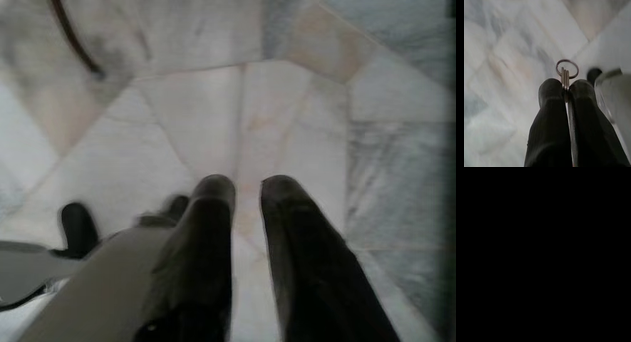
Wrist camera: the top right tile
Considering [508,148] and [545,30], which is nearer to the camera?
[545,30]

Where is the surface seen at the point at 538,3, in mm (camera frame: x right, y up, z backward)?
(-39, 331, -620)

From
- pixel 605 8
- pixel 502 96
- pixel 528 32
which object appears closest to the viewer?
pixel 605 8

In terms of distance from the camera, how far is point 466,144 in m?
0.83

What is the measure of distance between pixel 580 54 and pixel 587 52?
0.03 metres

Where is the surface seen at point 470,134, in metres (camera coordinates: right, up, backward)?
(-0.406, -0.272, -0.813)

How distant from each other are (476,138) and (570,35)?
0.70m

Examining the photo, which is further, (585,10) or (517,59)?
(517,59)

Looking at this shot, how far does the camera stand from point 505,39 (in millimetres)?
675

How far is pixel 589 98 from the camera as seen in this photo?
0.08m

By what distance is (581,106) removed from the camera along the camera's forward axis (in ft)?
0.23

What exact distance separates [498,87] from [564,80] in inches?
26.09

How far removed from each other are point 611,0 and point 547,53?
32.0 cm

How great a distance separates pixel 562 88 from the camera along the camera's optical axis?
0.314 ft

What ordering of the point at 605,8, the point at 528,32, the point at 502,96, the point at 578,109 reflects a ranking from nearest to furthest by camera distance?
the point at 578,109 → the point at 605,8 → the point at 528,32 → the point at 502,96

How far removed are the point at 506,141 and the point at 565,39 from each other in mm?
567

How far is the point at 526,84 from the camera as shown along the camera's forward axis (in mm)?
687

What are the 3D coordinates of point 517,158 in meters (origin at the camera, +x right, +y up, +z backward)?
(-0.152, -0.379, -0.766)

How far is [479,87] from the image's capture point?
2.439 feet

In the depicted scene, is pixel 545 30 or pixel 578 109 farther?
pixel 545 30

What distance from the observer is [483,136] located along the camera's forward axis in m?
0.79

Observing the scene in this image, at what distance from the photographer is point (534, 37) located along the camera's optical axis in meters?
0.65

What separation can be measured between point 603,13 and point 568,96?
58.9 cm
